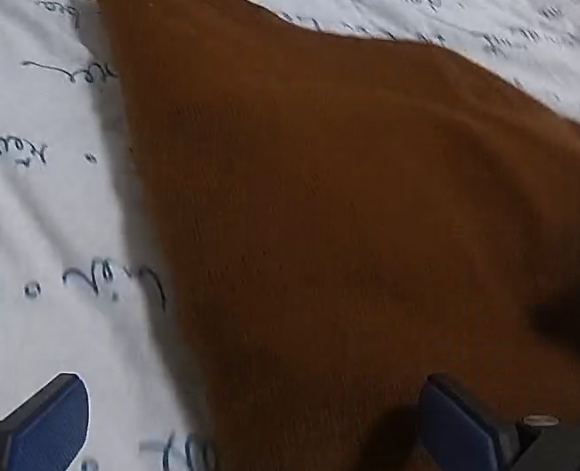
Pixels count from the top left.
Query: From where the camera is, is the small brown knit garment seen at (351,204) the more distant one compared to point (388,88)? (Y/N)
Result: N
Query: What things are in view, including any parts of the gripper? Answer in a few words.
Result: Brown fabric, white sheet with dark script-like print, gripper fingers
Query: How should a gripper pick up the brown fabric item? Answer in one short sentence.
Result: Pinch a fold or edge of the brown fabric gently and lift it slowly, without catching the sheet underneath.
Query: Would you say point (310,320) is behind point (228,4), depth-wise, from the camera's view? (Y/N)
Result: N
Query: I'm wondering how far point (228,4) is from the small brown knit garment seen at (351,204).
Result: About 15.8 cm
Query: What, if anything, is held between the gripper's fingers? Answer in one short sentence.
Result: Nothing appears to be held between the gripper's fingers.
